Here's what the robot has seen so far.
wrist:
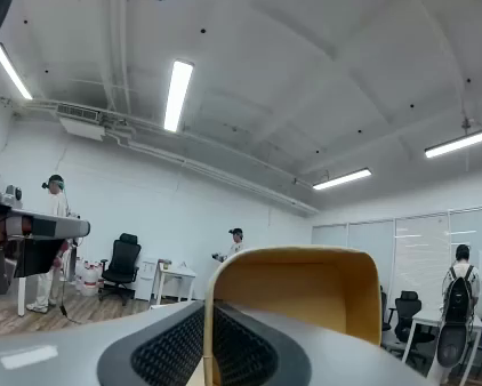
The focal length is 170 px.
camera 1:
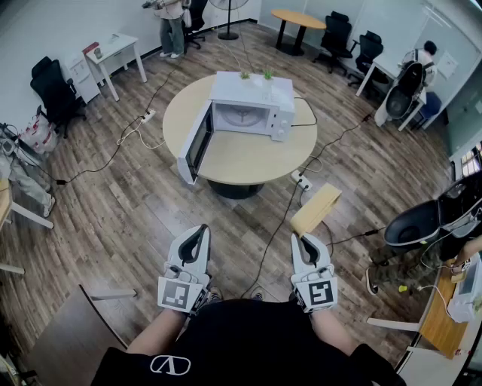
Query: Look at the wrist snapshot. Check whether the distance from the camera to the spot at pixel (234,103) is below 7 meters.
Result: yes
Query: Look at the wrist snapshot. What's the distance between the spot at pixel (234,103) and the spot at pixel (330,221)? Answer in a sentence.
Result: In the real scene, the spot at pixel (234,103) and the spot at pixel (330,221) are separated by 3.90 meters, point to point.
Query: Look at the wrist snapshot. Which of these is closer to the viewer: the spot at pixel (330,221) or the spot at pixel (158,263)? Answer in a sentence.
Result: Of the spot at pixel (330,221) and the spot at pixel (158,263), the camera is closer to the spot at pixel (158,263).
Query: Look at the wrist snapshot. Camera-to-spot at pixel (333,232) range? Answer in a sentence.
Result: From where the picture was taken, the spot at pixel (333,232) is about 4.43 meters away.
